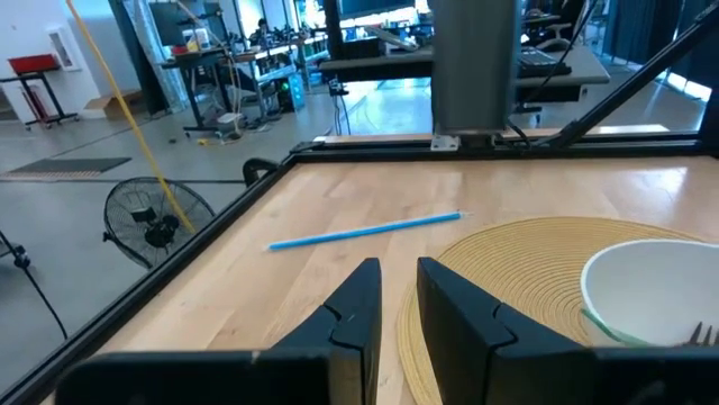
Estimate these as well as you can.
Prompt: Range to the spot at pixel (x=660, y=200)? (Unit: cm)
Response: Around 47.5 centimetres

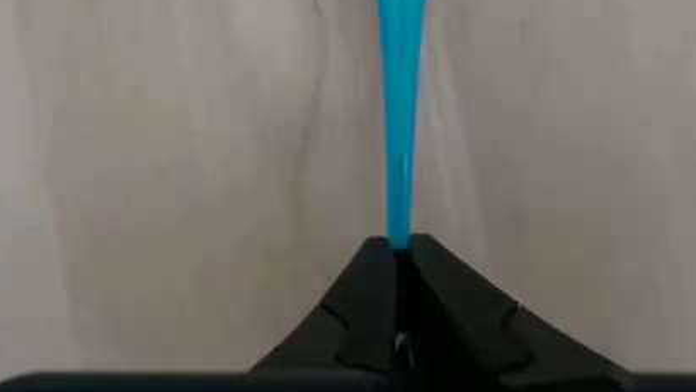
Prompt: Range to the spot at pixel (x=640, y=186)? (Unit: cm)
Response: Around 12.3 centimetres

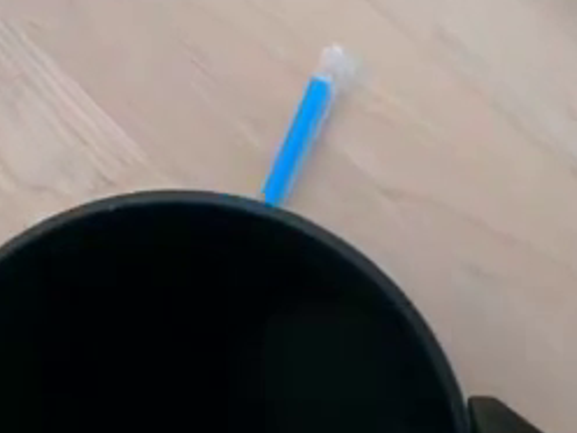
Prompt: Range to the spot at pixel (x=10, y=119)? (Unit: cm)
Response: Around 30.2 centimetres

